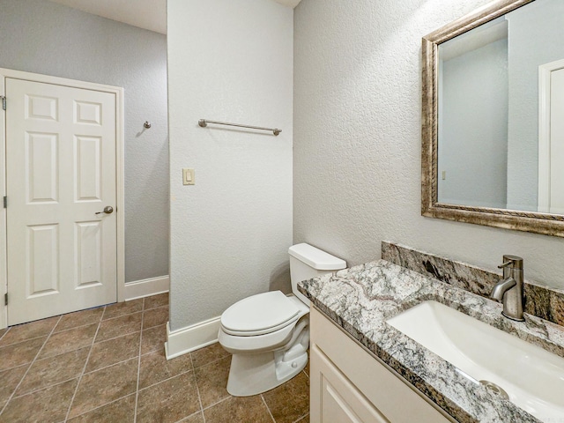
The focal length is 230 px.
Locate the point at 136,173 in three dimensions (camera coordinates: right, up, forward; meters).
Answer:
(-1.40, 0.37, 2.23)

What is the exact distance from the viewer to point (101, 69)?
6.67 feet

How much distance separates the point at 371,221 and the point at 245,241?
0.94 meters

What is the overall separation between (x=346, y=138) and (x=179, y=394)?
170cm

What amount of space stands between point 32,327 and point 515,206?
307 cm

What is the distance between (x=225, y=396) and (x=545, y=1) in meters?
2.02

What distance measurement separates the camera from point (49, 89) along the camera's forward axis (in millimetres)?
1859

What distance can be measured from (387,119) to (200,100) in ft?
3.83

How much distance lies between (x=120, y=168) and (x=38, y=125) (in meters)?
0.61

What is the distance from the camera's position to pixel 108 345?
5.38 feet

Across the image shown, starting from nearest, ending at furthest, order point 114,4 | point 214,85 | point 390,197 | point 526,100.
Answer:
1. point 526,100
2. point 390,197
3. point 214,85
4. point 114,4

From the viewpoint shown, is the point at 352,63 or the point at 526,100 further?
the point at 352,63

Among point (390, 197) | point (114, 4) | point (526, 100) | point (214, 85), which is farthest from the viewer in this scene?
point (114, 4)

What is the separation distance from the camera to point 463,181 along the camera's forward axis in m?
0.87

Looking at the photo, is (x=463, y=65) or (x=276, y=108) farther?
(x=276, y=108)

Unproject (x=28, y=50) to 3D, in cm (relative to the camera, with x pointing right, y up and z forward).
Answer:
(-198, 125, 180)

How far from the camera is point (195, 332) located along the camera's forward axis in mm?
1599

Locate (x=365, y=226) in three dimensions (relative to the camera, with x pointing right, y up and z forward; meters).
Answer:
(0.45, -0.08, 1.26)

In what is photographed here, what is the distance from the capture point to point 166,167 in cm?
235

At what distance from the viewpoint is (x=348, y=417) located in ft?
2.20

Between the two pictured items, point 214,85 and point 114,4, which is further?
point 114,4

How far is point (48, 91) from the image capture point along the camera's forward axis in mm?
1854

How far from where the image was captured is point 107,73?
2.05m
